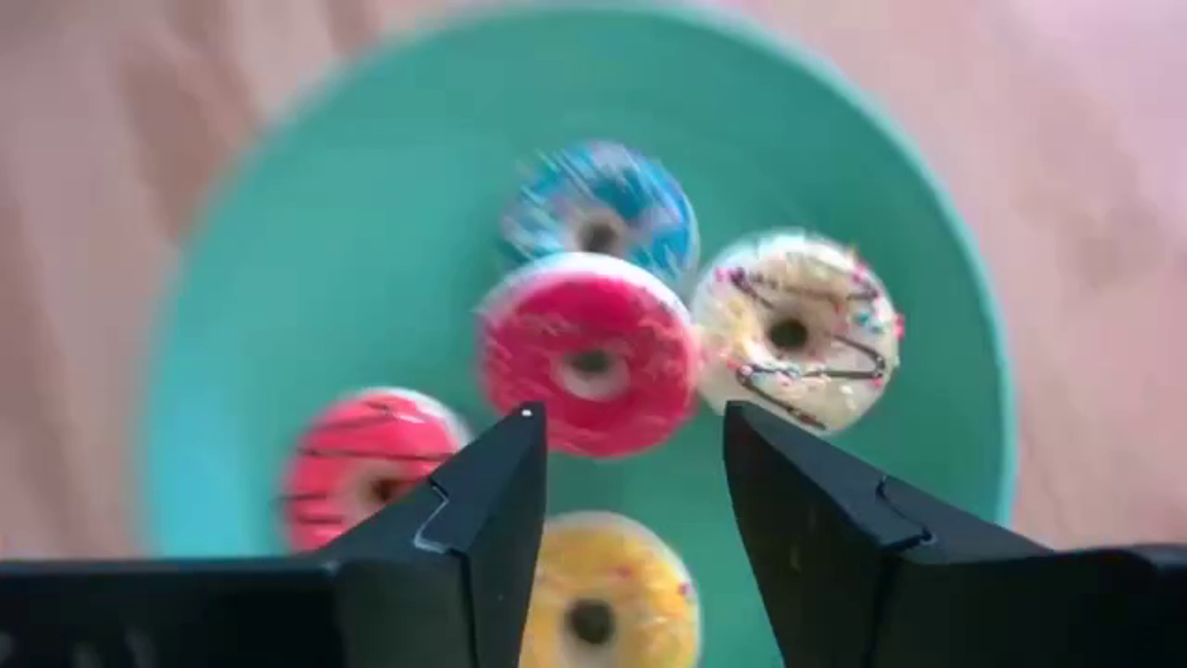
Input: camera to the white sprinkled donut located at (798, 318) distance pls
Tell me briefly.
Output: Its depth is about 135 mm.
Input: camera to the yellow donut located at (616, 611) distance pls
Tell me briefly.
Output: Its depth is about 130 mm.
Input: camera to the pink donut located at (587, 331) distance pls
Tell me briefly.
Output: Its depth is about 122 mm.
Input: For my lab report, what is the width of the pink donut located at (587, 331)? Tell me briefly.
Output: About 44 mm across.
